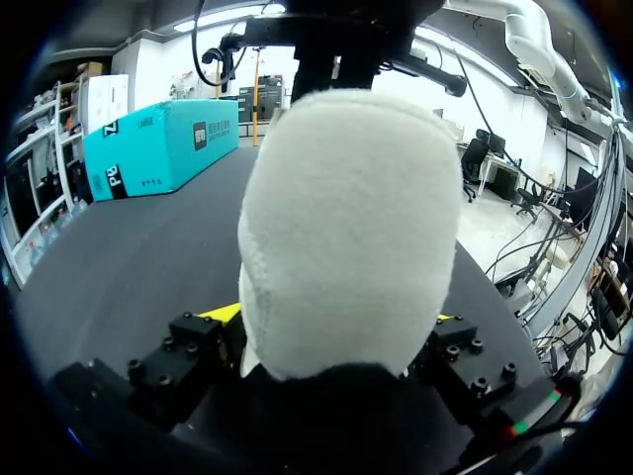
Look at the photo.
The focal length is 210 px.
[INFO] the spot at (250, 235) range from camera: 2.0 in.
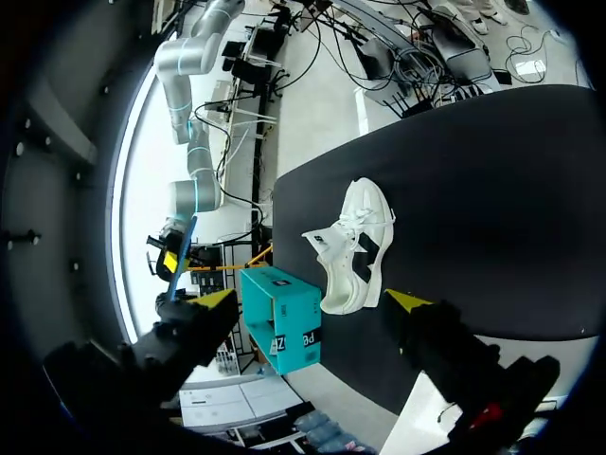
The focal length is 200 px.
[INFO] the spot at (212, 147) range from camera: 116.1 in.
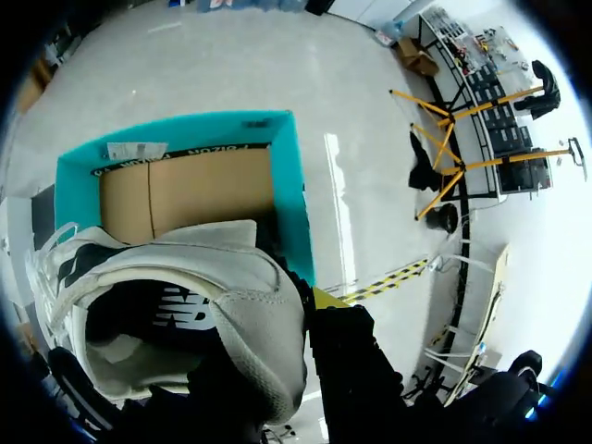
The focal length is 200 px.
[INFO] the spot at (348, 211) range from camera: 52.9 in.
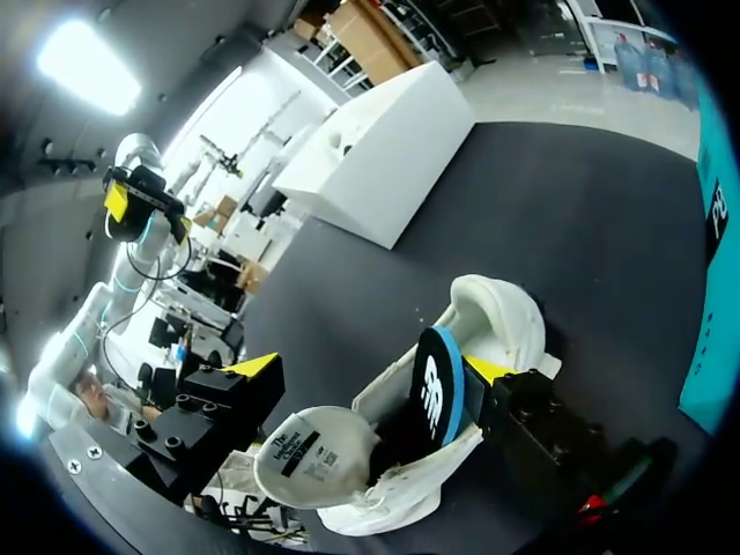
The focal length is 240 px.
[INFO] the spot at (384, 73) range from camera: 95.4 in.
